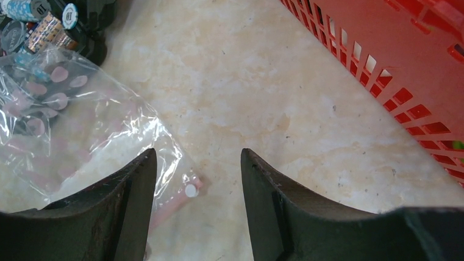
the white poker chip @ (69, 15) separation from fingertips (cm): 38
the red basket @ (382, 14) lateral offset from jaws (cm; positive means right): 9
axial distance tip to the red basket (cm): 4
